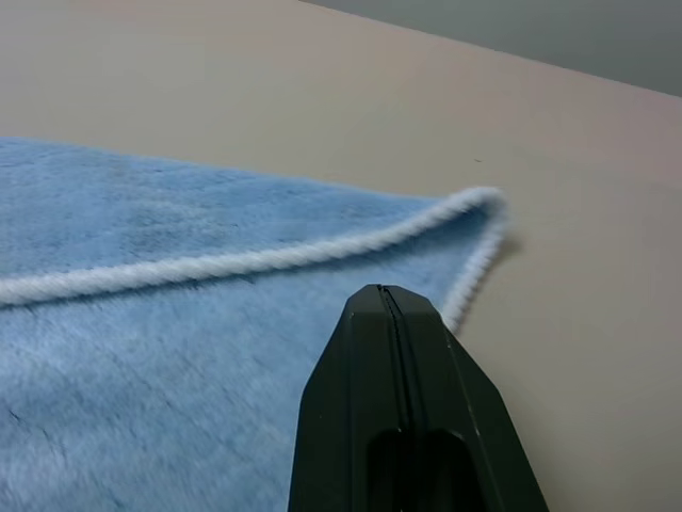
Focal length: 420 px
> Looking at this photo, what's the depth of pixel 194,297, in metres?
0.124 m from the camera.
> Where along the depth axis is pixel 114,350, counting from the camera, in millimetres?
Somewhere near 111 mm.
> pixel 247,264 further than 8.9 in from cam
no
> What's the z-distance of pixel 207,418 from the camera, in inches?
The depth is 4.0 in.
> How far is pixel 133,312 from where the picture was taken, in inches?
That's 4.7 in.
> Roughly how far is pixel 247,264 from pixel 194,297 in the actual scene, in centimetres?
Around 1.9 cm.
